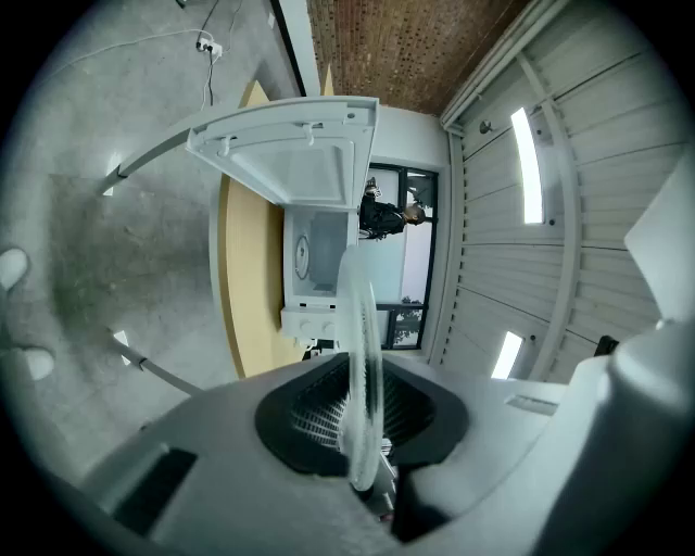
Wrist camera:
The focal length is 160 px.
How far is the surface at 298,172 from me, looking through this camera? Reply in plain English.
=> It's about 9.0 inches away.
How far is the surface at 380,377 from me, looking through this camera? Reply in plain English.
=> It's about 3.6 inches away.
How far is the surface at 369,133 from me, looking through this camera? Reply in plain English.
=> It's about 5.2 inches away.
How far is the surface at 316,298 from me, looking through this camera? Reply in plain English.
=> It's about 20.6 inches away.
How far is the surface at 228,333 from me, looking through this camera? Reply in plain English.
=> It's about 11.6 inches away.
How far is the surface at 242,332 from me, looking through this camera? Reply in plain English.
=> It's about 12.8 inches away.
